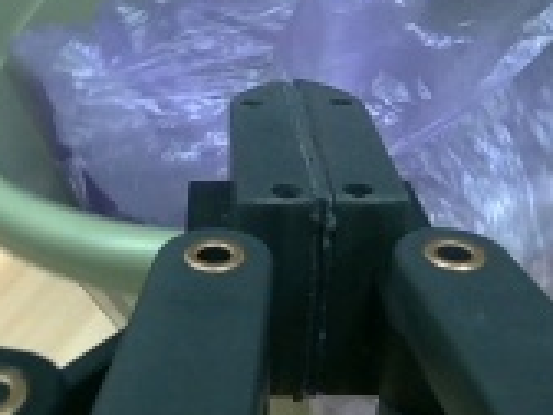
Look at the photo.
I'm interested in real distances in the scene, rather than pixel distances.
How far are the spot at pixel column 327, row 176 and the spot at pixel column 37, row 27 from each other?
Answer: about 17.3 cm
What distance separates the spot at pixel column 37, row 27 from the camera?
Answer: about 23.0 cm
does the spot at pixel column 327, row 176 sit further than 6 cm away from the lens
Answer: yep
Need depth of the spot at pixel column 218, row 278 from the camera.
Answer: about 7.3 cm
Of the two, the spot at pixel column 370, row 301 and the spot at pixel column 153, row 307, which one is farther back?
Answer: the spot at pixel column 370, row 301
